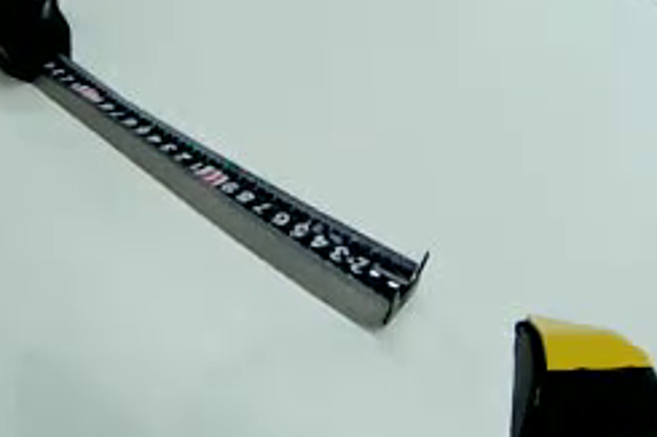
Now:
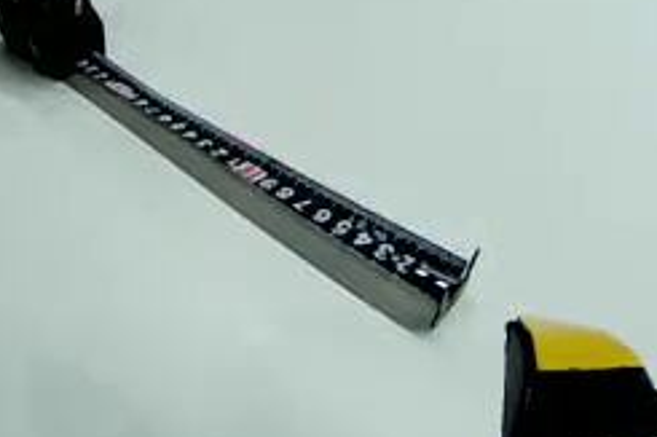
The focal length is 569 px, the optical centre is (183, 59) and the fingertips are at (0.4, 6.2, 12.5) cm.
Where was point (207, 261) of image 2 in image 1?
[171, 260]
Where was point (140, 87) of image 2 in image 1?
[106, 90]
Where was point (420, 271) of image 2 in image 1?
[374, 272]
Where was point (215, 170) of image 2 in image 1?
[179, 173]
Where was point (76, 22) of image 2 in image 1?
[44, 25]
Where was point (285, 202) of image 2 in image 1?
[246, 205]
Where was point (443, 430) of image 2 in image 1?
[399, 423]
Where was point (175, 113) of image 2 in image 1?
[140, 117]
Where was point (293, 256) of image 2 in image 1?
[253, 257]
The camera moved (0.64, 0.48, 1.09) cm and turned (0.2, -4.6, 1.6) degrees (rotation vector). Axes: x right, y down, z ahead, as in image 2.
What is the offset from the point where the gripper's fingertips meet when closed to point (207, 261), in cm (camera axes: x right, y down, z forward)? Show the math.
In image 1: (171, 260)
Lens distortion: small
Without the rotation = (171, 260) rotated by (-0.2, 4.6, -1.6) degrees = (222, 262)
Parallax in x = 222 - 207 = 15 px
Pixels from centre = 222 - 183 = 39 px
Depth = (focal length * move right - pixels from centre * move ahead) / parallax = (569 * 0.64 - 39 * 1.09) / 15 = (364.16 - 42.51) / 15 = 321.65 / 15 = 21.4 cm
Right of the camera ~ 1.0 cm
Down from the camera ~ 8.0 cm
From the fingertips = (right, down, depth) - fingertips = (1.0, 8.0, 21.4) - (0.4, 6.2, 12.5) = (0.6, 1.8, 8.9) cm
Between the fingers? no
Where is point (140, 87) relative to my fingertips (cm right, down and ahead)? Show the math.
In image 1: (106, 90)
Lens distortion: small
Without the rotation = (106, 90) rotated by (-0.2, 4.6, -1.6) degrees = (153, 93)
Parallax in x = 153 - 140 = 13 px
Pixels from centre = 153 - 183 = -30 px
Depth = (focal length * move right - pixels from centre * move ahead) / parallax = (569 * 0.64 - (-30) * 1.09) / 13 = (364.16 - (-32.7)) / 13 = 396.86 / 13 = 30.5 cm
Right of the camera = (x - centre x) * depth / focal length = (140 - 183) * 30.5 / 569 = -2.3 cm
Down from the camera = (y - centre y) * depth / focal length = (87 - 59) * 30.5 / 569 = 1.5 cm
From the fingertips = (right, down, depth) - fingertips = (-2.3, 1.5, 30.5) - (0.4, 6.2, 12.5) = (-2.7, -4.7, 18.0) cm
Between the fingers? no
